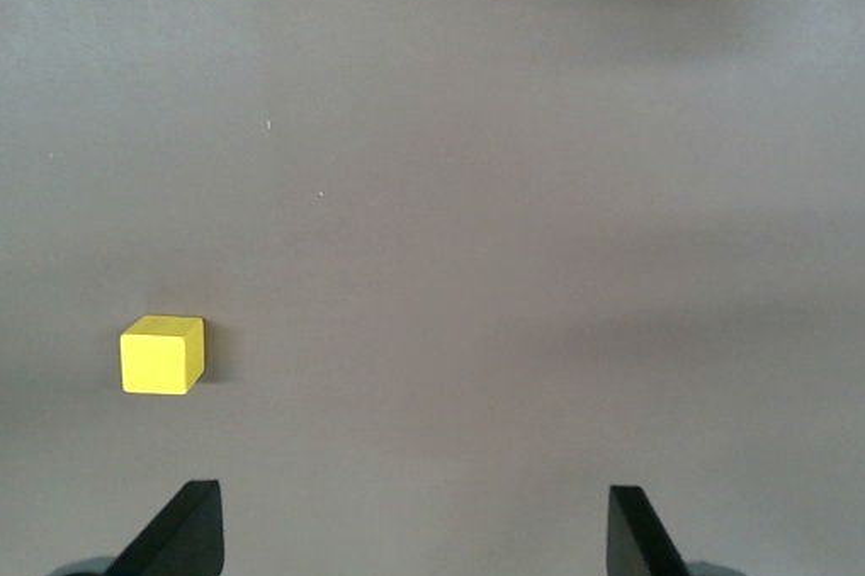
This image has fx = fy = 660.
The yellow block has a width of six centimetres.
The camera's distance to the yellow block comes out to fifty-one centimetres.
